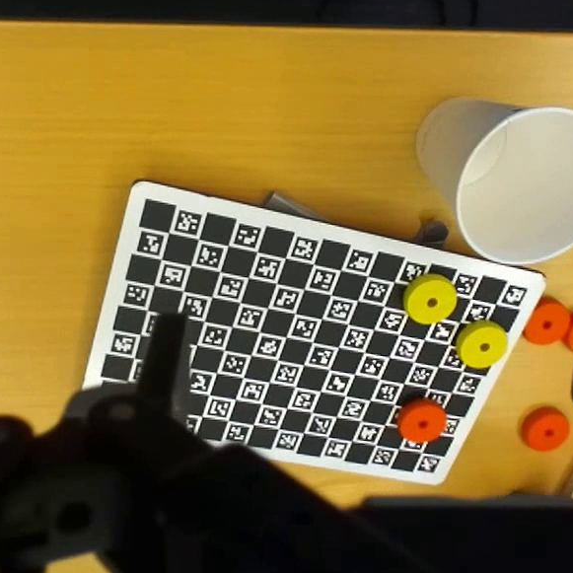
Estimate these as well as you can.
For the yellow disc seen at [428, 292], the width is 36 millimeters.
